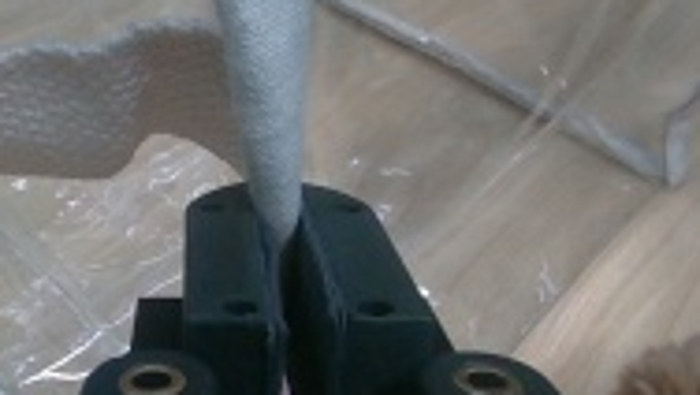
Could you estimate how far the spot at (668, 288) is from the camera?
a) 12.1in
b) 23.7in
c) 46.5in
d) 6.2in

a

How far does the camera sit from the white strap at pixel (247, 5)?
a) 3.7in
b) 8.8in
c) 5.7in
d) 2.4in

a

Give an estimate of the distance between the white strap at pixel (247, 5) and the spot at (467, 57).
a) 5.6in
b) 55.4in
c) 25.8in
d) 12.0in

d

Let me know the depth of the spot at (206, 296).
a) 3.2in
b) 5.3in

a

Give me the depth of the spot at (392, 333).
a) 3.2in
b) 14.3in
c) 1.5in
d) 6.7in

a

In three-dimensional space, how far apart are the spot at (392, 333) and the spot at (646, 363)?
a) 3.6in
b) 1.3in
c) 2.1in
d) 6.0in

d

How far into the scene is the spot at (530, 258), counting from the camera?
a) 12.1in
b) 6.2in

a

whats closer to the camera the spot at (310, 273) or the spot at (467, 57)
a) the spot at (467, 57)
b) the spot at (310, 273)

b

